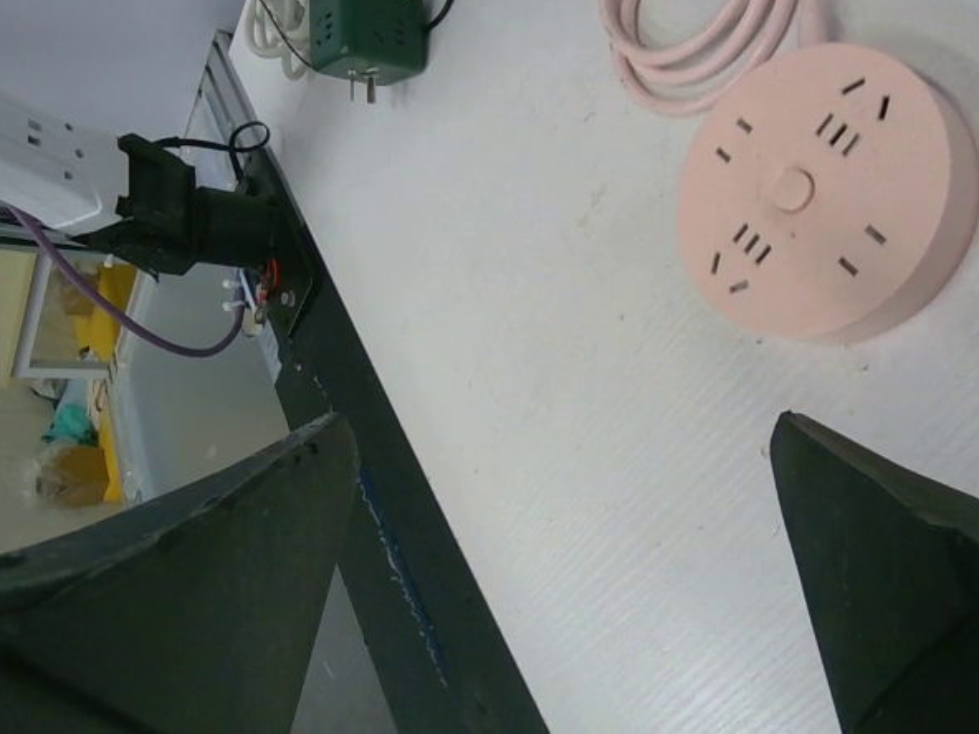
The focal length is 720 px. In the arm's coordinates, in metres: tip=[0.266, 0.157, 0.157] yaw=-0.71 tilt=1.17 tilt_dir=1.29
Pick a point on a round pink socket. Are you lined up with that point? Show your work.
Round pink socket: pixel (829, 189)
Spot straight below the gripper: (854, 425)
Gap right in the picture ≈ 0.007 m (measured parallel to the ground, though from here the point appears left of the landing spot)
Gap up in the picture ≈ 0.077 m
Picture right, in the arm's axes = (cos(yaw), sin(yaw)) = (cos(-0.71), sin(-0.71)) = (0.758, -0.652)
Picture up, in the arm's axes = (-sin(yaw), cos(yaw)) = (0.652, 0.758)
Move = gap right * picture right + gap up * picture up = 0.007 * (0.758, -0.652) + 0.077 * (0.652, 0.758) = (0.056, 0.054) m
New position = tip + move = (0.266, 0.157) + (0.056, 0.054) = (0.322, 0.211) m
Distance to move = sqrt(0.056^2 + 0.054^2) = 0.078 m
Lined up (within 0.02 m)? 0.078 >= 0.02, so no
